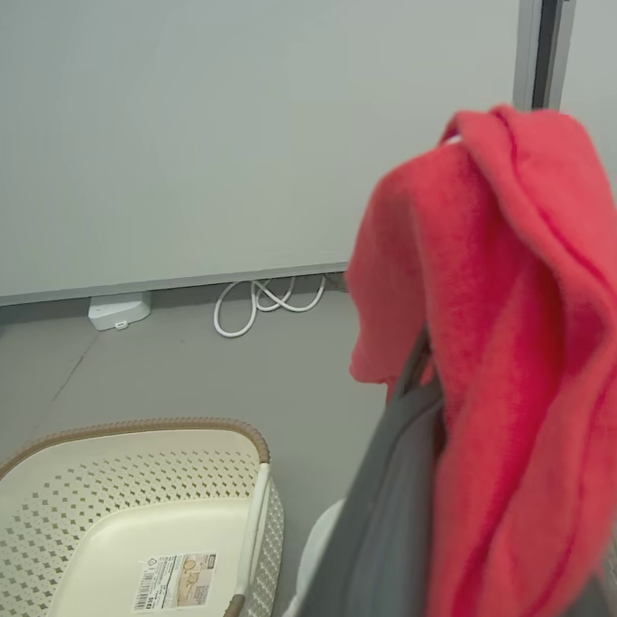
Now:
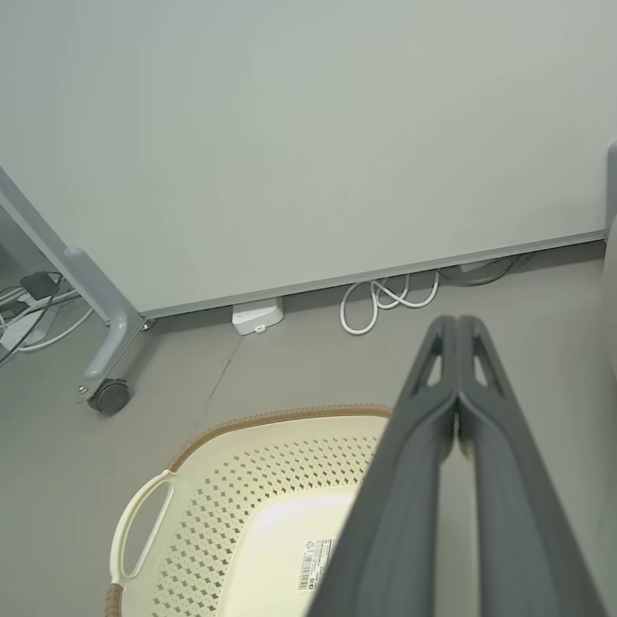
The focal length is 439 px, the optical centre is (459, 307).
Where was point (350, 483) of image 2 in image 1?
[203, 496]
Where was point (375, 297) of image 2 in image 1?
[255, 298]
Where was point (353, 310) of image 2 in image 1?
[228, 311]
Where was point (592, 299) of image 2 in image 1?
hidden
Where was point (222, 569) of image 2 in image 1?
[49, 590]
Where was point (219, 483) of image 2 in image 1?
[50, 497]
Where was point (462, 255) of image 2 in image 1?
[349, 262]
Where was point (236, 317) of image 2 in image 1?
[94, 310]
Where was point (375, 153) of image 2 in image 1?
[258, 152]
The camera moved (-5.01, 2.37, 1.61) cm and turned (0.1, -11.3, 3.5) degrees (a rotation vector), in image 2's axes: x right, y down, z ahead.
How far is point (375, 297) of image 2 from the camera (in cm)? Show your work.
Same point in image 1: (255, 298)
Lens distortion: small
Without the rotation = (255, 298) rotated by (-0.1, 11.3, -3.5) degrees = (352, 308)
Parallax in x = 352 - 375 = -23 px
Pixels from centre = 352 - 459 = -107 px
Depth = (focal length * move right - pixels from centre * move ahead) / parallax = (439 * (-5.01) - (-107) * 1.61) / (-23) = (-2199.39 - (-172.27)) / (-23) = -2027.12 / (-23) = 88.1 cm
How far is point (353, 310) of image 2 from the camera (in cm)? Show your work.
Same point in image 1: (228, 311)
Lens distortion: small
Without the rotation = (228, 311) rotated by (-0.1, 11.3, -3.5) degrees = (330, 322)
Parallax in x = 330 - 353 = -23 px
Pixels from centre = 330 - 459 = -129 px
Depth = (focal length * move right - pixels from centre * move ahead) / parallax = (439 * (-5.01) - (-129) * 1.61) / (-23) = (-2199.39 - (-207.69)) / (-23) = -1991.7 / (-23) = 86.6 cm
